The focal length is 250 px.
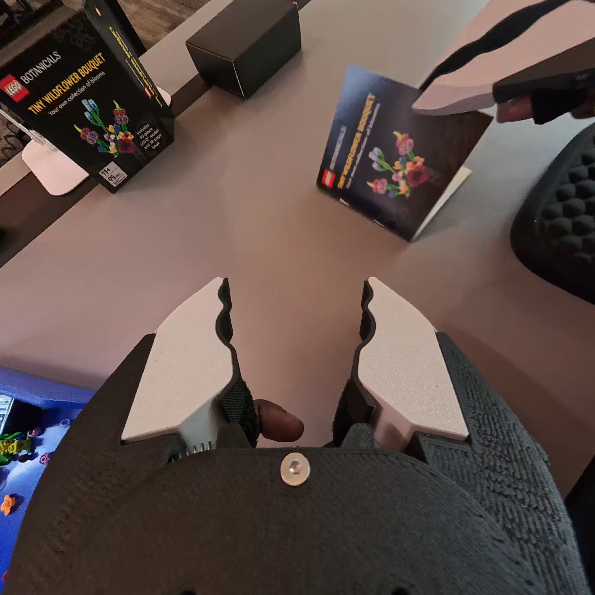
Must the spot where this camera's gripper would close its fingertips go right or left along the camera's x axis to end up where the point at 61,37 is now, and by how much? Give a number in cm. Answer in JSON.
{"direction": "left", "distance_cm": 21.5}

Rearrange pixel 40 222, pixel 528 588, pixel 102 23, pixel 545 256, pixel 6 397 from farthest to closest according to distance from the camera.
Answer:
pixel 40 222 → pixel 102 23 → pixel 6 397 → pixel 545 256 → pixel 528 588

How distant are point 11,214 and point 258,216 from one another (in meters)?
0.378

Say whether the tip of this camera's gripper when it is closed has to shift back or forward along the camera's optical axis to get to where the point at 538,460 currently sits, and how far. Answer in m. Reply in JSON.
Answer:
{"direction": "back", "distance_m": 0.090}

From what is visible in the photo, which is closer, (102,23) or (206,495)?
(206,495)

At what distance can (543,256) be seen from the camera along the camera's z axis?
0.199 meters

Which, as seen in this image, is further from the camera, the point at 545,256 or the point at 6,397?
the point at 6,397

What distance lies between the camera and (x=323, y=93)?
32.7cm

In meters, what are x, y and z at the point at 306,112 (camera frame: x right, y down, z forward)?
(0.011, -0.239, 0.322)

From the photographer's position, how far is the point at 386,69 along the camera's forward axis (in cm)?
32.0

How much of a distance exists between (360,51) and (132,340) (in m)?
0.466

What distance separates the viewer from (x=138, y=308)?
0.271m

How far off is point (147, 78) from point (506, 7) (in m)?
0.370

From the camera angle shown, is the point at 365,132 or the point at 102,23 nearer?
the point at 365,132

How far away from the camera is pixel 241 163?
313 millimetres

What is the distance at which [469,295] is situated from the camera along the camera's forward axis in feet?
0.702

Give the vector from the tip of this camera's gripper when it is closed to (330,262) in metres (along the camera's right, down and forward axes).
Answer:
(0.034, -0.025, 0.104)

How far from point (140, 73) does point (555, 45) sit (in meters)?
0.390

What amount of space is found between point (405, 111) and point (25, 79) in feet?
1.110

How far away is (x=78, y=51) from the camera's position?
9.46 inches

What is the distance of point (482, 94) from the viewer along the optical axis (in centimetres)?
14.8

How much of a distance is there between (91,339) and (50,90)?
0.815 feet

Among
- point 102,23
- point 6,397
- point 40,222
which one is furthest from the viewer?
point 40,222

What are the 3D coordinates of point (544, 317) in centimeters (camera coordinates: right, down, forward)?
(19.7, 1.6, 19.9)

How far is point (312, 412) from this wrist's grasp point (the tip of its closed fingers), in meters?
0.123

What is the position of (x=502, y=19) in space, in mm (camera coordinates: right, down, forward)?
(117, -159, 142)

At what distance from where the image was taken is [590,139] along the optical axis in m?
0.217
